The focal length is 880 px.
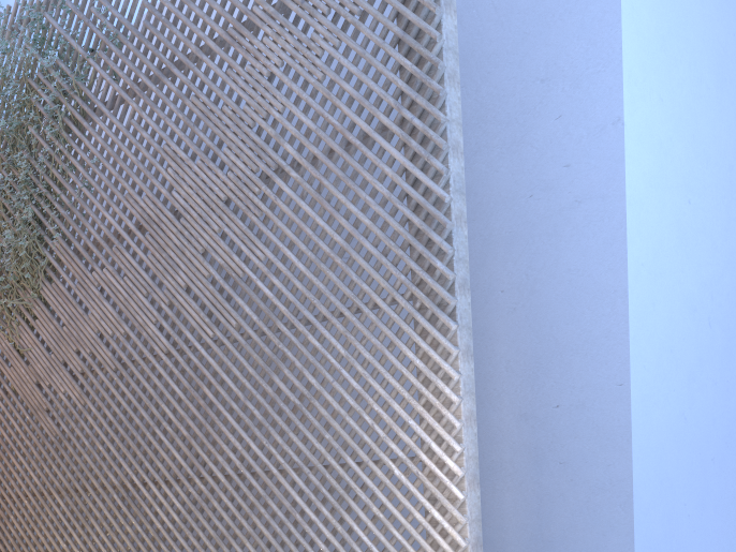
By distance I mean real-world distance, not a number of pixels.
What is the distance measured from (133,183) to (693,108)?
3234 mm

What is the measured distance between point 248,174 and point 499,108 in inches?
56.4

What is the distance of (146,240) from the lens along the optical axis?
571 cm

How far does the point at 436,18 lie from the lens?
4634 mm

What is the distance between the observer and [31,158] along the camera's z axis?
21.4 ft

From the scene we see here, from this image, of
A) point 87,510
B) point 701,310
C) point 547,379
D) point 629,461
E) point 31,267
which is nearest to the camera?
point 629,461

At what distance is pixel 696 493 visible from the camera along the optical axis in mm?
5094

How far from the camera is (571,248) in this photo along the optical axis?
508 centimetres

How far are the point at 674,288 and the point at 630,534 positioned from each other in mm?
1378

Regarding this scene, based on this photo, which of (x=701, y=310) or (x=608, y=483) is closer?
(x=608, y=483)

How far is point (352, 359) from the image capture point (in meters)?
4.61

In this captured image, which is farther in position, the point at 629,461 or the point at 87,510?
the point at 87,510

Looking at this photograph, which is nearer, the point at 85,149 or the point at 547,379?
the point at 547,379

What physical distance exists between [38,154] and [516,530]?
13.4ft

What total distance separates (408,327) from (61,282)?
9.58 feet

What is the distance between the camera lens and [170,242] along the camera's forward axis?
5561 millimetres

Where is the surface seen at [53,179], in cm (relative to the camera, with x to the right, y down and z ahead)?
(-211, -61, 644)

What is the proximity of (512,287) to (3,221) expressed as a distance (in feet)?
11.9

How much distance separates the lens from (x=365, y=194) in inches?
185

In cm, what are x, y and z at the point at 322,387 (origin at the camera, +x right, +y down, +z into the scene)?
(-23, 55, 472)

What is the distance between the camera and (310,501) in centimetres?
474

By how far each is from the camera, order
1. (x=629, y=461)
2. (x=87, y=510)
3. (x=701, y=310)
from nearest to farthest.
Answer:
(x=629, y=461)
(x=701, y=310)
(x=87, y=510)

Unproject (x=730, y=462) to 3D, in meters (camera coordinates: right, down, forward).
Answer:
(2.21, 1.09, 5.45)
